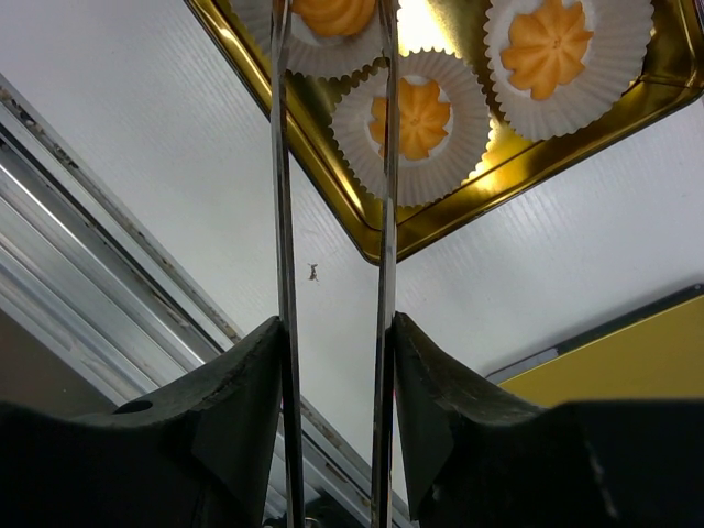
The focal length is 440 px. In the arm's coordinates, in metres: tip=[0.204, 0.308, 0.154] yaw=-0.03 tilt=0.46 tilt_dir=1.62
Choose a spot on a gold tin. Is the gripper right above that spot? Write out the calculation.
Gold tin: at (514, 164)
Going straight down, the gripper lands at: (349, 243)
Gap right in the image ≈ 0.085 m
Gap up in the image ≈ 0.036 m
Image right, in the arm's axes = (cos(yaw), sin(yaw)) = (cos(-0.03), sin(-0.03)) = (1.000, -0.030)
Image up, in the arm's axes = (-sin(yaw), cos(yaw)) = (0.030, 1.000)
Move = gap right × image right + gap up × image up = 0.085 × (1.000, -0.030) + 0.036 × (0.030, 1.000) = (0.086, 0.033) m
New position = tip + move = (0.204, 0.308) + (0.086, 0.033) = (0.290, 0.341) m
Distance to move = √(0.086² + 0.033²) = 0.092 m
Lined up (within 0.02 m)? 0.092 ≥ 0.02, so no
